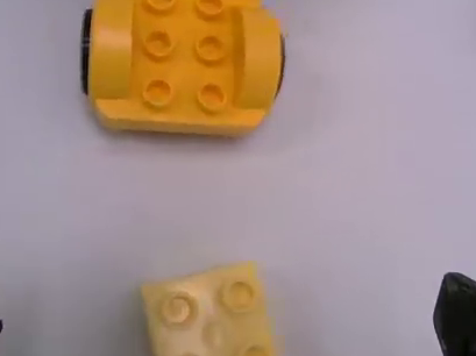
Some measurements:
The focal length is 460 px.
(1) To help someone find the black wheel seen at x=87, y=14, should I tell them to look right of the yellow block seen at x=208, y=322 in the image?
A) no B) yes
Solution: A
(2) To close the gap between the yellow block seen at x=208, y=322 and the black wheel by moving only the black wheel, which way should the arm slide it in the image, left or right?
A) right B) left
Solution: A
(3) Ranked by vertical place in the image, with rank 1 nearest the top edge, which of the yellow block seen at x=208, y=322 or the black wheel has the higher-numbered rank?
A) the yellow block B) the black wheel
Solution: A
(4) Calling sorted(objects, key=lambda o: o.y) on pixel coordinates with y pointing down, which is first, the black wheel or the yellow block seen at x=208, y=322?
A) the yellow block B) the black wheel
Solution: B
